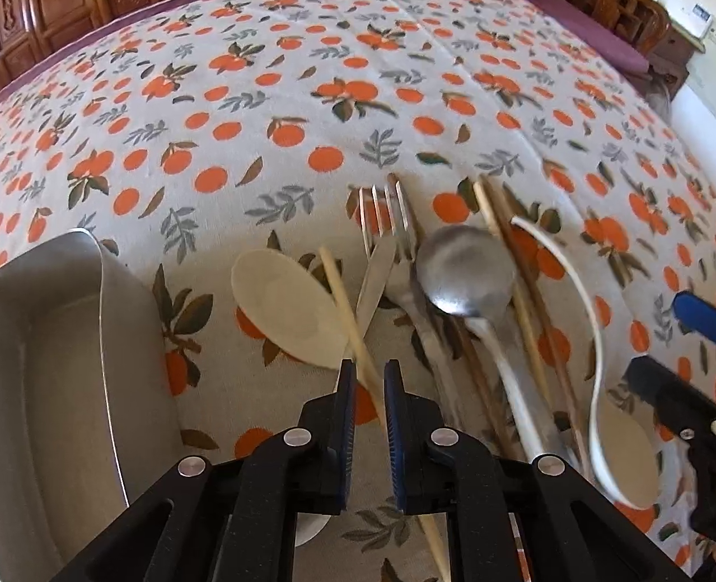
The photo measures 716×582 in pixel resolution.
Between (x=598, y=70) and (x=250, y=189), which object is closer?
(x=250, y=189)

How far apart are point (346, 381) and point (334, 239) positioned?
0.086 metres

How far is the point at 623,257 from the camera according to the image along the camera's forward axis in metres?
0.177

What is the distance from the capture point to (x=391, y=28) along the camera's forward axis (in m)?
0.277

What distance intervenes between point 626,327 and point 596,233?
6.5cm

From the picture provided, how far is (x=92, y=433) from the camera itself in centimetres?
12.3

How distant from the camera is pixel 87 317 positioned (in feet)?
0.474

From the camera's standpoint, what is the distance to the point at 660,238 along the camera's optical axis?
0.616ft

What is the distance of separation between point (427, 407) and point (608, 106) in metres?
0.375

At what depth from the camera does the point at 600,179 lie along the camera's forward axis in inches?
8.06

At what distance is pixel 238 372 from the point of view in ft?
0.469

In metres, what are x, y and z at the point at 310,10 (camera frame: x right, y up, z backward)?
(-0.058, 0.318, -0.294)

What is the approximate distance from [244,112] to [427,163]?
0.133 m

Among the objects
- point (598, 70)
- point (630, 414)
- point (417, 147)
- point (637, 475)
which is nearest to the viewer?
point (637, 475)

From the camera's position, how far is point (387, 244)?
0.561ft

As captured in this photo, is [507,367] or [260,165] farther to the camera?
[260,165]

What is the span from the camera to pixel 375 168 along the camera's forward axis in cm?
19.1

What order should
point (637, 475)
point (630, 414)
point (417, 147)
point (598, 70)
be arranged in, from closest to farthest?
1. point (637, 475)
2. point (630, 414)
3. point (417, 147)
4. point (598, 70)

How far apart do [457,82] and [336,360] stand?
9.38 inches

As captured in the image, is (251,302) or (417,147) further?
(417,147)

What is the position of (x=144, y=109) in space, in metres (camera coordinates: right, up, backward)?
(-0.179, 0.149, -0.217)

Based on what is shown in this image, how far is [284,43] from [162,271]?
24.1 cm

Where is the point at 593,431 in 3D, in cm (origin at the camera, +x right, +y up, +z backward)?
(10.8, -6.6, -12.2)
